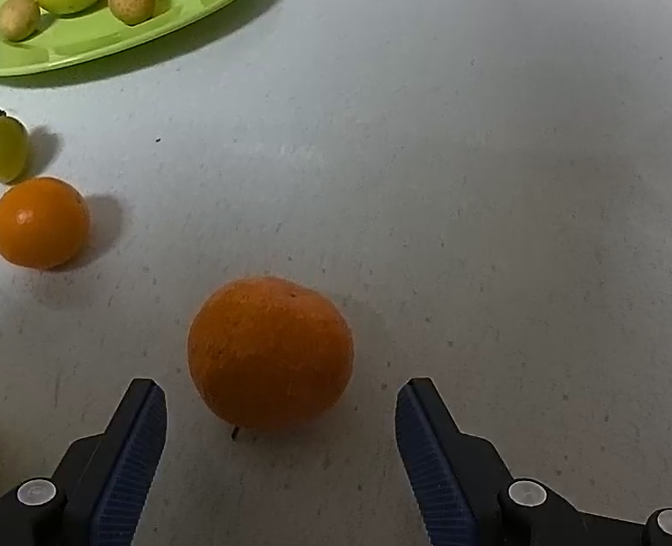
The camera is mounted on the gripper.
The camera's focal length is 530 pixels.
> Taking pixel <226, 416> as the reference, how far behind it is pixel <143, 117> in depth, in cm? Just the number.
9.1
> What's the range from the camera to pixel <47, 236>, in cm? Just the number.
15.1
> Report the depth value at pixel <279, 383>. Report lengths in cm. Just the number.
11.3
> From the camera, how far is pixel <42, 517>, in cm? Just the number.
6.8
